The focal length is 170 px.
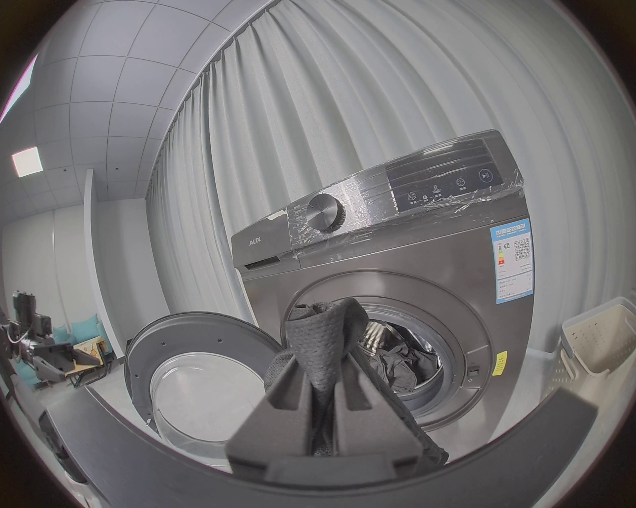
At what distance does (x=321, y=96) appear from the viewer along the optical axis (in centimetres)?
68.0

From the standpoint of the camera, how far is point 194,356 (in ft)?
0.943

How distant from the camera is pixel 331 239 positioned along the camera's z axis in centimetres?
28.1

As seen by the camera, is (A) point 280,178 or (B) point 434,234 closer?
(B) point 434,234

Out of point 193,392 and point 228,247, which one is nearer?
point 193,392

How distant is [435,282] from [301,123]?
0.994m

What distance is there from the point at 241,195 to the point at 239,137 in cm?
42.2

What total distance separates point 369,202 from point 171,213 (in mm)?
2497

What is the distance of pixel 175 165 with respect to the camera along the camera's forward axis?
1.536 meters

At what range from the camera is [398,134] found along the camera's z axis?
584 millimetres

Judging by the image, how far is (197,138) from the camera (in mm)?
1169

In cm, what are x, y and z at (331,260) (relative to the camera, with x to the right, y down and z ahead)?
(2.2, 1.1, 29.2)

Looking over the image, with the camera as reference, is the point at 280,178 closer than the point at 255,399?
No

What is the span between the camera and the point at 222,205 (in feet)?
3.502

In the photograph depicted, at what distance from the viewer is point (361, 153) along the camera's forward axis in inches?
28.29

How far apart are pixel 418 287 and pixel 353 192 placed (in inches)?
6.92

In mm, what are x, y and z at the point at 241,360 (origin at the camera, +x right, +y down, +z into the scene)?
(-173, 242, 329)
